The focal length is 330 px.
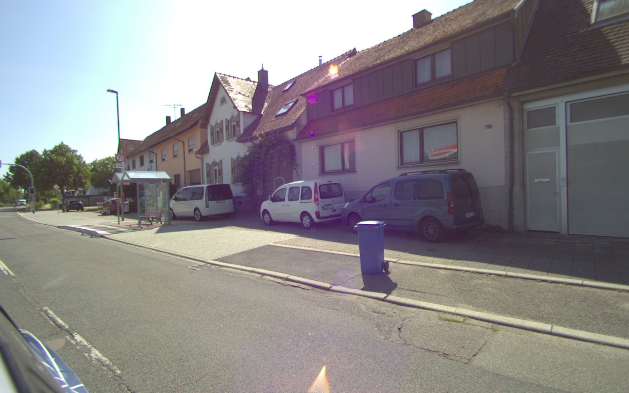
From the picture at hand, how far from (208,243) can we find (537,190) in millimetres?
9521

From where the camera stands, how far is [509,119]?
29.9 ft

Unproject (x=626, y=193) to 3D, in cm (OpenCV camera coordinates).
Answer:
(744, -4, 767)

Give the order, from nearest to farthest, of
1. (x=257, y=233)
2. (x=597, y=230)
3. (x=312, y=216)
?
(x=597, y=230)
(x=257, y=233)
(x=312, y=216)

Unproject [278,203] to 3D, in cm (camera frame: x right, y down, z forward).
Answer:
(-126, 34, 1340)

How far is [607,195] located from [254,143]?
1578 centimetres

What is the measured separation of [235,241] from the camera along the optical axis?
9916mm

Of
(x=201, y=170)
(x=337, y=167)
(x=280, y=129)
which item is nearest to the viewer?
(x=337, y=167)

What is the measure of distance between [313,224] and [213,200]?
25.6ft

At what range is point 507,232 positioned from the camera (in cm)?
882

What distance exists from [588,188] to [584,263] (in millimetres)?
3590

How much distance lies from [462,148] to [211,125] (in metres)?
18.7

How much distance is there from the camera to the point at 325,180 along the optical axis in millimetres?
12097

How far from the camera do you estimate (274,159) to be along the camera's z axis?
54.4ft

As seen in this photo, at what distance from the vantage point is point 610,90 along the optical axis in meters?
7.83

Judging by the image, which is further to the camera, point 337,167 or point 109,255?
point 337,167

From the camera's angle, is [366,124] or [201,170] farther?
[201,170]

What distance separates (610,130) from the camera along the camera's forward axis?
7832 mm

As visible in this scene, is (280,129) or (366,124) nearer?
(366,124)

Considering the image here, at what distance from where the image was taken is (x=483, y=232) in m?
9.15

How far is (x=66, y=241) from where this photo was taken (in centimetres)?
1237

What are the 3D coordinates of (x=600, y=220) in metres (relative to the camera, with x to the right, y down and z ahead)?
(7.14, 0.59, 8.01)

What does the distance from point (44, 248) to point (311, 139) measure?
10839 millimetres
